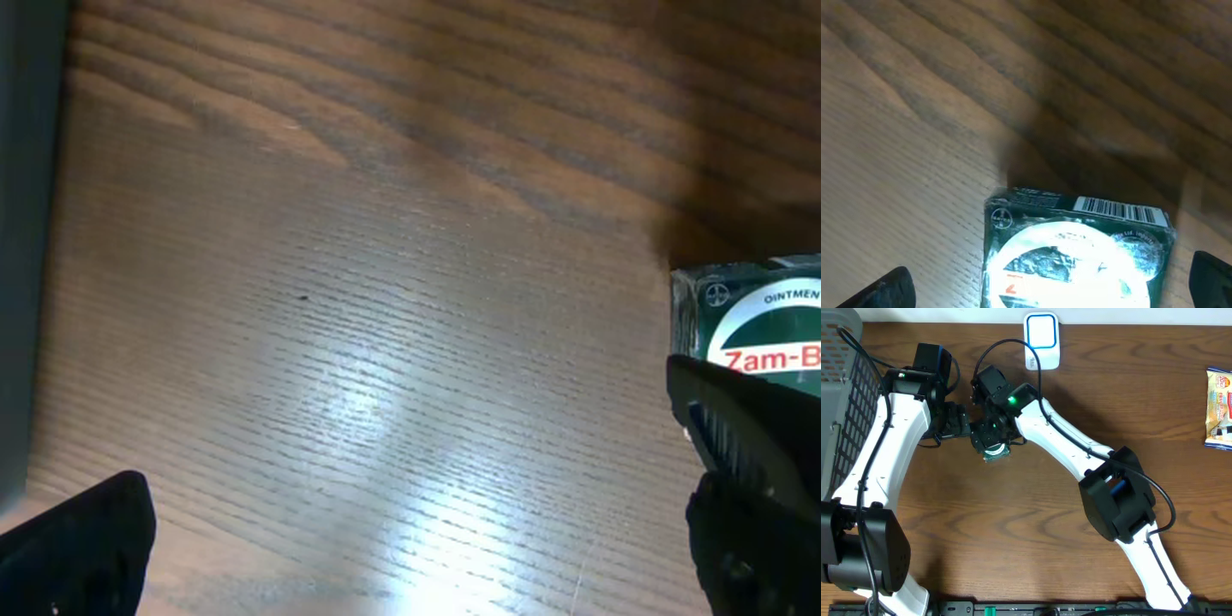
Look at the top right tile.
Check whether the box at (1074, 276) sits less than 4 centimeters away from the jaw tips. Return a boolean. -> True
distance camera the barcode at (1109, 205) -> About 11.2 centimeters from the camera.
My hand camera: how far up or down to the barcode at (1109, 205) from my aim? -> Roughly 1.4 centimeters up.
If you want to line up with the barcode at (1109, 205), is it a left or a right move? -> I'd say right.
